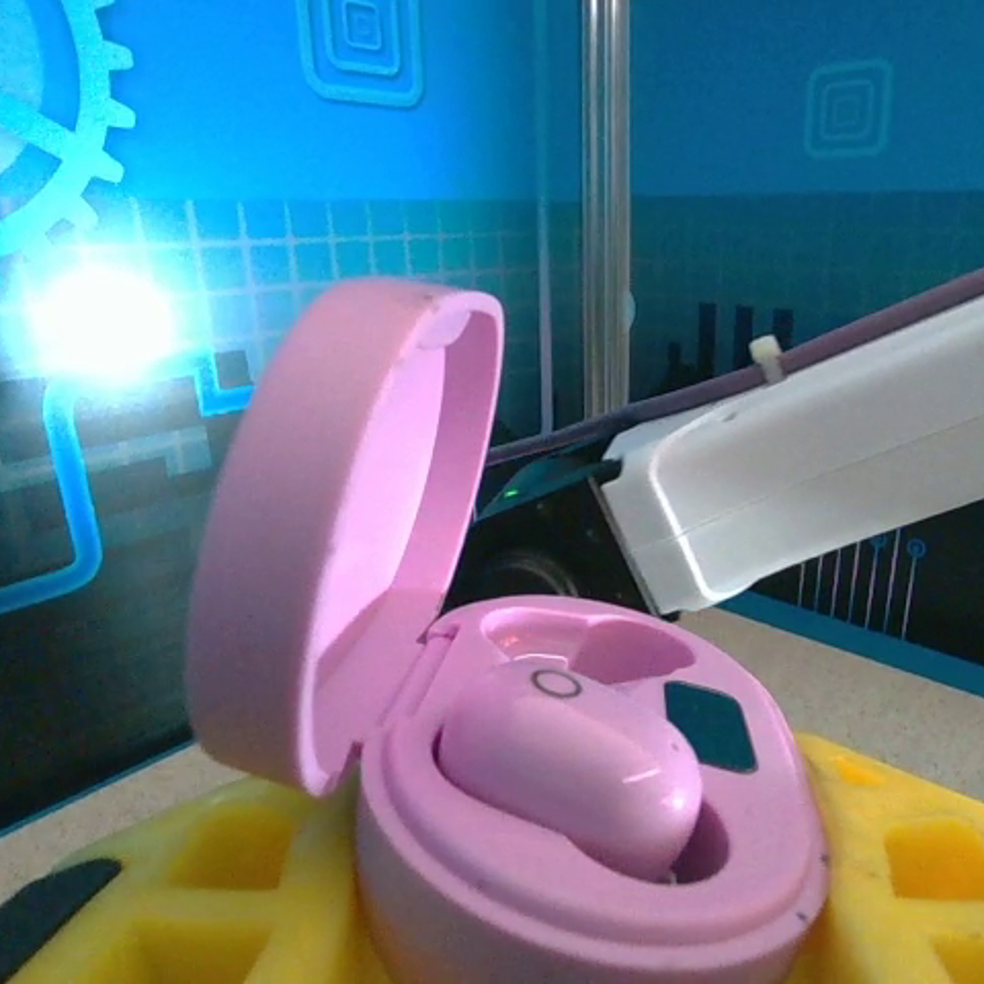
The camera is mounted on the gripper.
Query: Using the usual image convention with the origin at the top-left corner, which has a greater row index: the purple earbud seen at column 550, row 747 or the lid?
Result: The purple earbud.
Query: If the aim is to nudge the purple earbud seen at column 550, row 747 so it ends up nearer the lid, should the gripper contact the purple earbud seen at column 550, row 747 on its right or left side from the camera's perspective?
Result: Right.
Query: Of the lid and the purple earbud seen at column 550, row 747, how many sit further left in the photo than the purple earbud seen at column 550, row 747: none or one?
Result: One.
